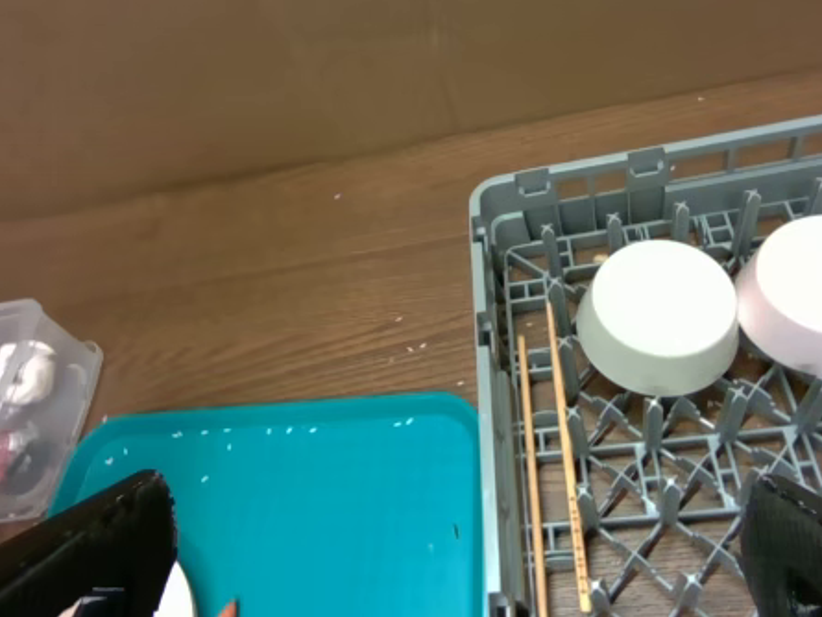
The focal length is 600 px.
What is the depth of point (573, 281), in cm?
54.9
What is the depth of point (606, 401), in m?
0.473
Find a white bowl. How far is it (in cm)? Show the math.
Position in the image: (656, 314)
Edges: (577, 317), (736, 317)
Apparent span = 736 - 577 = 159 px
Physical span ≈ 10.8 cm
Distance from the camera = focal length · physical span / apparent span = 600 · 10.8 / 159 = 40.8 cm
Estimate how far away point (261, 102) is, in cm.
68.5
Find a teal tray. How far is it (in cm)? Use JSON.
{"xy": [324, 488], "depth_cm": 50.4}
